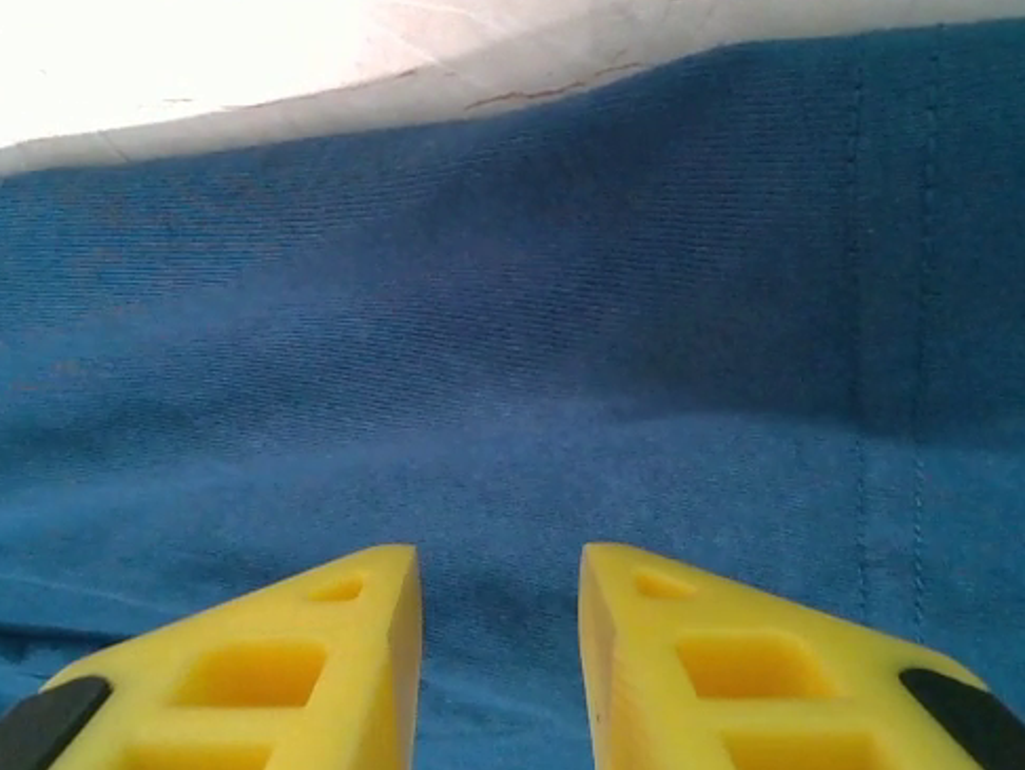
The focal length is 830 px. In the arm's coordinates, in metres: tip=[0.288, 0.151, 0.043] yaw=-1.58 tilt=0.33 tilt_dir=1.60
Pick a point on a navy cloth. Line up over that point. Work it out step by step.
Navy cloth: pixel (796, 319)
Spot straight below the gripper: (561, 434)
Gap right in the image ≈ 0.028 m
Gap up in the image ≈ 0.023 m
Image right, in the arm's axes = (cos(yaw), sin(yaw)) = (cos(-1.58), sin(-1.58)) = (-0.009, -1.000)
Image up, in the arm's axes = (-sin(yaw), cos(yaw)) = (1.000, -0.009)
Move = gap right × image right + gap up × image up = 0.028 × (-0.009, -1.000) + 0.023 × (1.000, -0.009) = (0.023, -0.028) m
New position = tip + move = (0.288, 0.151) + (0.023, -0.028) = (0.311, 0.123) m
Distance to move = √(0.023² + (-0.028)²) = 0.036 m
Already lined up (within 0.02 m)? 0.036 ≥ 0.02, so no
